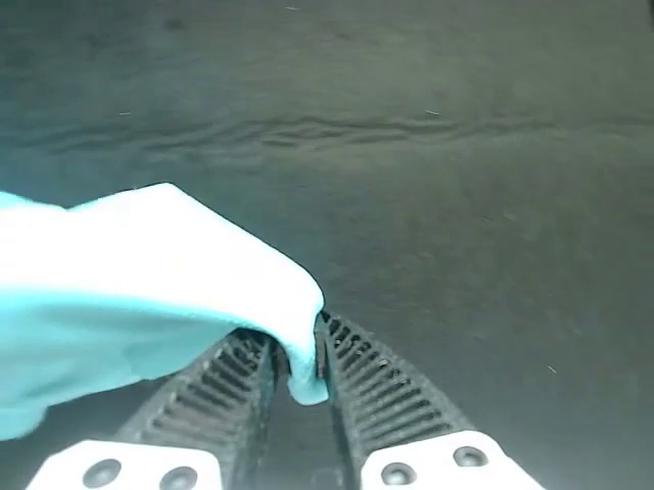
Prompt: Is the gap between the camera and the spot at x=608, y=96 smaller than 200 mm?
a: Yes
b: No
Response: b

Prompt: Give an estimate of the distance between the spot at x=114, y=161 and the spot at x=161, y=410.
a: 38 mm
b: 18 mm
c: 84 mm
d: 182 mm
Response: d

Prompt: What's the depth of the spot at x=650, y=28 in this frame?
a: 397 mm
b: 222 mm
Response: a

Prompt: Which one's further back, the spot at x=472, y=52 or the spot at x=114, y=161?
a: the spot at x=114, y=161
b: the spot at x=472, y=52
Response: b

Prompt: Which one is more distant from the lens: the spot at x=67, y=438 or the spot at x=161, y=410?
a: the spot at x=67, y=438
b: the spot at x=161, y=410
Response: a

